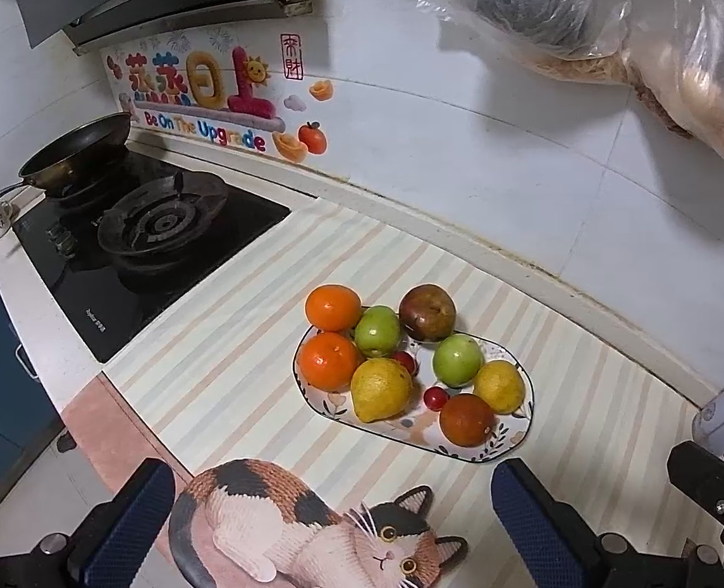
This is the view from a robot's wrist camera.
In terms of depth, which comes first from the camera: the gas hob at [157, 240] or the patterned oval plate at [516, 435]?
the patterned oval plate

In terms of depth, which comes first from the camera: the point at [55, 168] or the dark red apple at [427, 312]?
the dark red apple at [427, 312]

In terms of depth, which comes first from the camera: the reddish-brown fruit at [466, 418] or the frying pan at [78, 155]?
the reddish-brown fruit

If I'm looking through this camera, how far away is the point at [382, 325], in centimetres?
42.2 cm

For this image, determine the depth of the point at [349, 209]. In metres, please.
0.657 m

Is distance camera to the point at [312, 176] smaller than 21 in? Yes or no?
no

